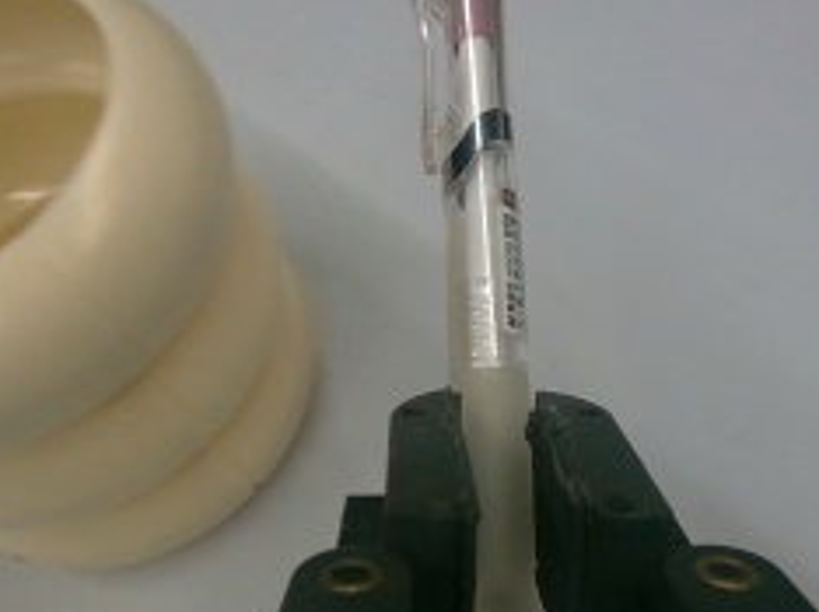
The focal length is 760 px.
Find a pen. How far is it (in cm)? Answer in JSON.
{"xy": [470, 124], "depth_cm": 9.7}
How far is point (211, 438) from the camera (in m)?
0.157
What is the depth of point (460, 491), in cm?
8.1
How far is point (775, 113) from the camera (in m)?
0.230
